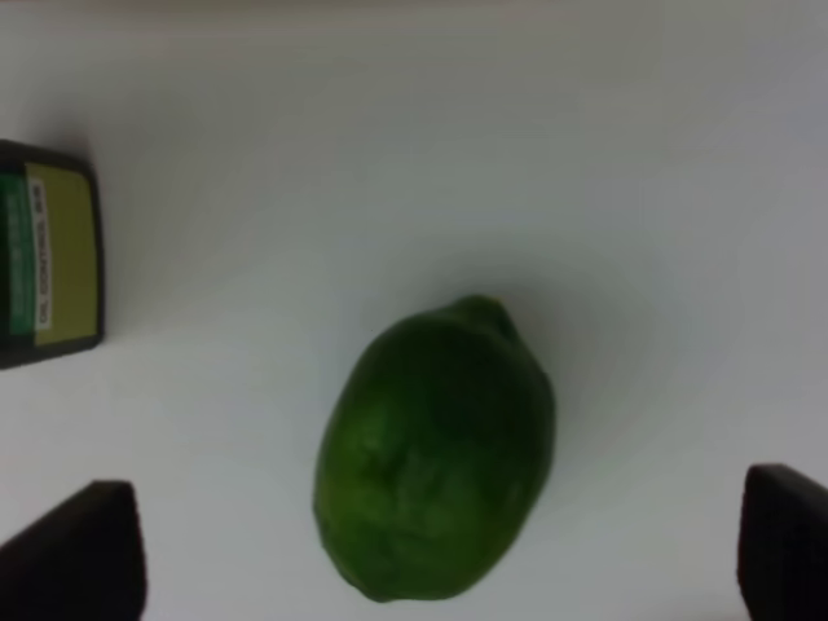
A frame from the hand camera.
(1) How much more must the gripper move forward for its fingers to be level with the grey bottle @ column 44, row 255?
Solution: The forward distance from the fingertips along the tool axis to the grey bottle @ column 44, row 255 is 12.2 cm.
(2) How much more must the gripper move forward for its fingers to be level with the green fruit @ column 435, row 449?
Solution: The forward distance from the fingertips along the tool axis to the green fruit @ column 435, row 449 is 7.2 cm.
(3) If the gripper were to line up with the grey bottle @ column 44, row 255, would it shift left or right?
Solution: Relative to the end effector, the grey bottle @ column 44, row 255 falls on the left.
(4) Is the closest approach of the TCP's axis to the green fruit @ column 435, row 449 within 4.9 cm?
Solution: Yes.
